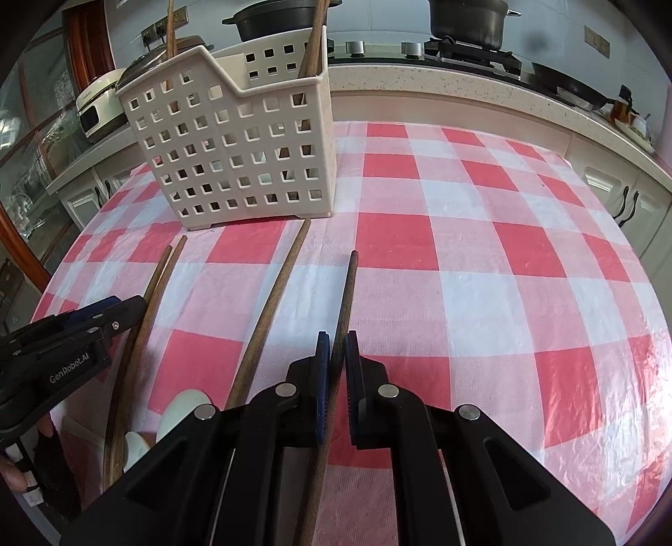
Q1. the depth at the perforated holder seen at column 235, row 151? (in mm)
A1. Estimated at 152 mm.

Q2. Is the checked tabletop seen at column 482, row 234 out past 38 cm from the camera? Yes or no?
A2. No

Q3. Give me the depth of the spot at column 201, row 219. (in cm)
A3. 20.1 cm from the camera.

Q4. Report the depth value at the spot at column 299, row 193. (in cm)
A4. Around 18.2 cm.

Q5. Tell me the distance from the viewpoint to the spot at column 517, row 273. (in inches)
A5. That's 5.9 in.

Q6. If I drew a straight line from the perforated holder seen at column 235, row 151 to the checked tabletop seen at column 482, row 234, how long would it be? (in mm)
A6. It comes to 191 mm.

